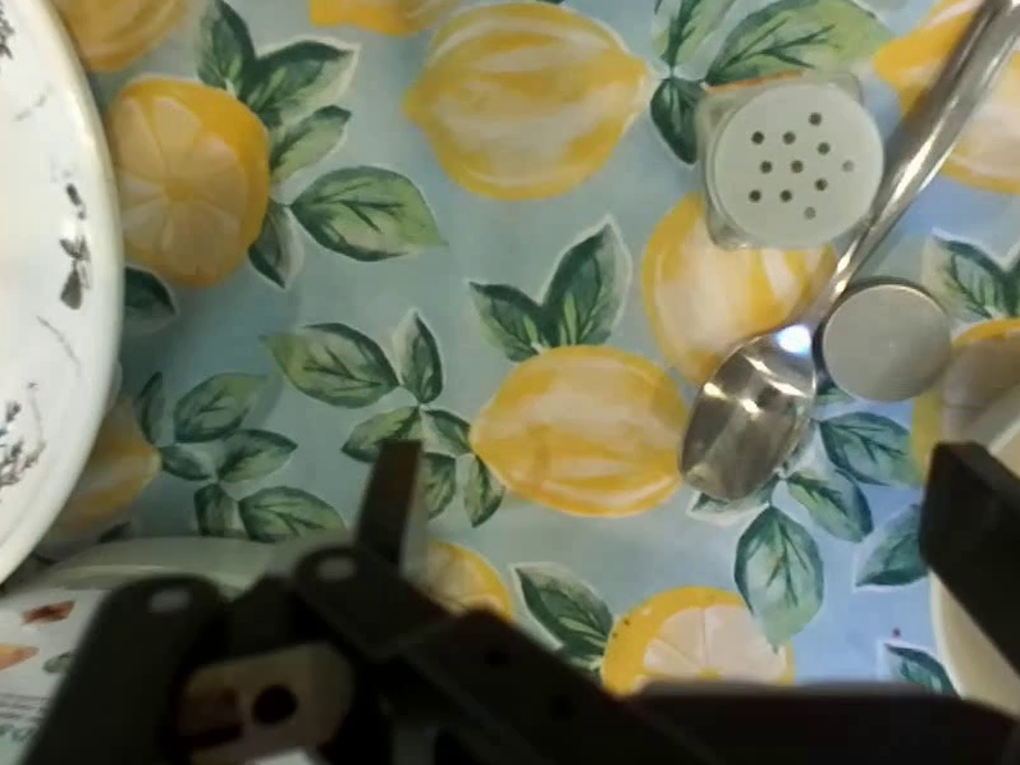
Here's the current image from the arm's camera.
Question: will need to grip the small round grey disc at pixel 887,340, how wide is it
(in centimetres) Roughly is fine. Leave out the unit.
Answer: 4

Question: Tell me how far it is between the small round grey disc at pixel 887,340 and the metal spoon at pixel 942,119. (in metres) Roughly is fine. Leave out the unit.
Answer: 0.07

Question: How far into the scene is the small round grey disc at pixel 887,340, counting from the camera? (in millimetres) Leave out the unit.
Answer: 323

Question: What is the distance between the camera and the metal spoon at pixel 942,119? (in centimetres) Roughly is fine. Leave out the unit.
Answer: 31

